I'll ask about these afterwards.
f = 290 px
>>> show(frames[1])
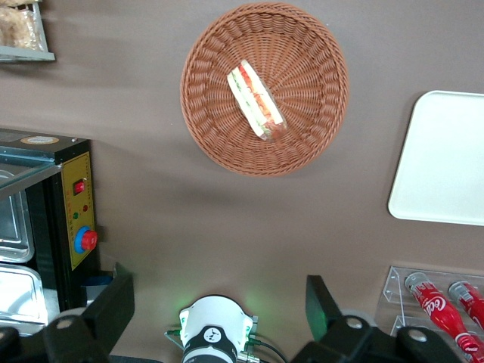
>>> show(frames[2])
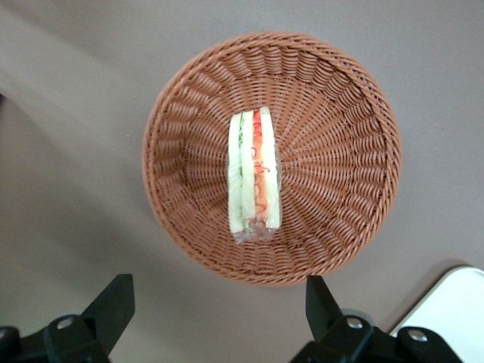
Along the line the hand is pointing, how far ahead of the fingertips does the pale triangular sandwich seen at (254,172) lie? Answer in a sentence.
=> The fingertips would come level with the pale triangular sandwich seen at (254,172) after a forward move of 143 mm.
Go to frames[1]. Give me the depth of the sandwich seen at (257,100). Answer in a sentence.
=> The sandwich seen at (257,100) sits 479 mm from the camera.
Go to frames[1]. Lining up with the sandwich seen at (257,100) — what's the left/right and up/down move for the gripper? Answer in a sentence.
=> To line the gripper up with the sandwich seen at (257,100), it should move 36 mm to the right and 137 mm up.
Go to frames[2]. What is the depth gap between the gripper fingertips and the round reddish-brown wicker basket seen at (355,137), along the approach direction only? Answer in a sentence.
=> In the gripper's forward direction, the gap from the tips to the round reddish-brown wicker basket seen at (355,137) measures 205 mm.
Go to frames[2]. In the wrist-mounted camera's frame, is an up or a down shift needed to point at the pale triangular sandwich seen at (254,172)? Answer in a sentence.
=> In the camera picture, the jaws need to travel toward the pale triangular sandwich seen at (254,172) by going up.
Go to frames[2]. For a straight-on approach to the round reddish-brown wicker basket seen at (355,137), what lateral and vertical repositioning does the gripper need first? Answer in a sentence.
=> The gripper is lined up with the round reddish-brown wicker basket seen at (355,137) once it moves 148 mm to the right and 78 mm up.
